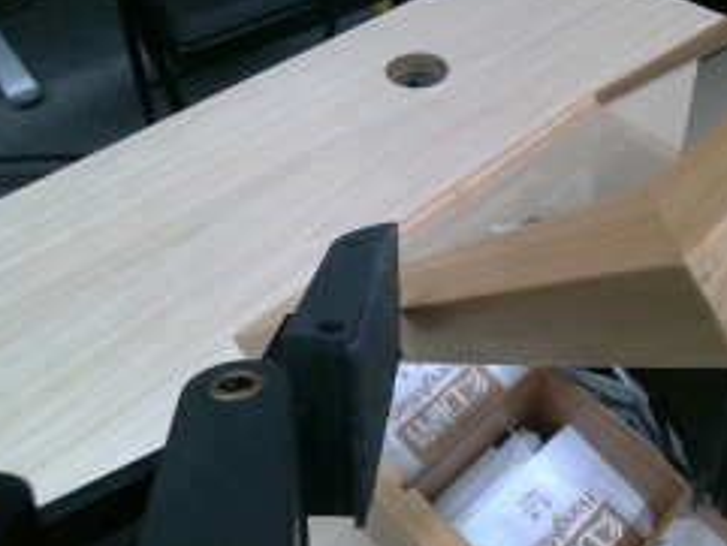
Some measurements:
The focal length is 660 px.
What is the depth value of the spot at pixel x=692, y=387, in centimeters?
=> 8.2 centimeters.
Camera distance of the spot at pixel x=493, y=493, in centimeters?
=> 24.2 centimeters.
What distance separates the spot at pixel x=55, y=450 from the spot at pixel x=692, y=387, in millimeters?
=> 322 millimeters.
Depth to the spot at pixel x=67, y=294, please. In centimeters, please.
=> 39.9 centimeters.
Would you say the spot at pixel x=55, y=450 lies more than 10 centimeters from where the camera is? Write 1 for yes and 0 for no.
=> 1
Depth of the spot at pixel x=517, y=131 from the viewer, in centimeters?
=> 45.0 centimeters.
